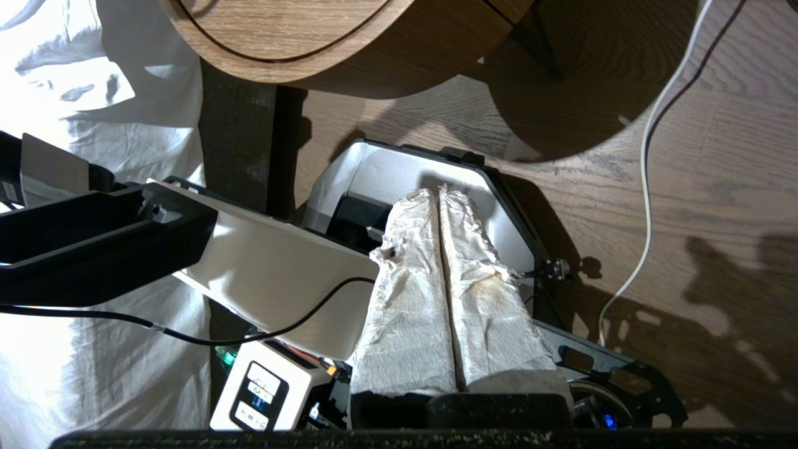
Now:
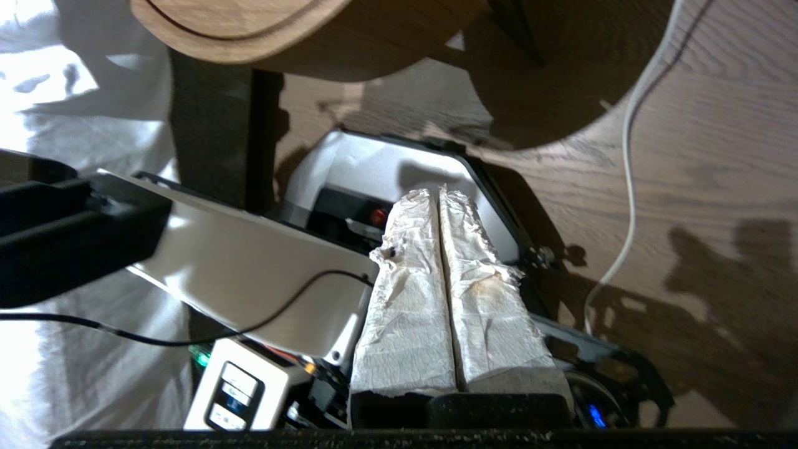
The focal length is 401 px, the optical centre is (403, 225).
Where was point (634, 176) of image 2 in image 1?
[652, 190]
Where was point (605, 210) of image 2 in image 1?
[622, 224]
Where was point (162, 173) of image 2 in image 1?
[190, 178]
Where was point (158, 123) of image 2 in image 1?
[188, 130]
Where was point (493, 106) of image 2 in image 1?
[512, 119]
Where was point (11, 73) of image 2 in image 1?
[58, 83]
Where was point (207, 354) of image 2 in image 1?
[233, 354]
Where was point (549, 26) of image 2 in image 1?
[569, 42]
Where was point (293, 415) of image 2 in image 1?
[314, 415]
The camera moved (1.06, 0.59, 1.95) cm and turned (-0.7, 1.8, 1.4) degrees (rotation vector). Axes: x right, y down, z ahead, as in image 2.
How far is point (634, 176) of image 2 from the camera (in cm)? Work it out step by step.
Match in image 1: (652, 190)
Lens distortion: small
Without the rotation = (652, 190) rotated by (0.7, -1.8, -1.4) degrees = (634, 180)
Shift in y = 180 − 176 = 4 px, too small to triangulate
Depth ≈ 70.5 cm
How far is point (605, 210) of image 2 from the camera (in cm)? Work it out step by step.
Match in image 1: (622, 224)
Lens distortion: small
Without the rotation = (622, 224) rotated by (0.7, -1.8, -1.4) degrees = (606, 214)
Shift in y = 214 − 210 = 4 px, too small to triangulate
Depth ≈ 74.5 cm
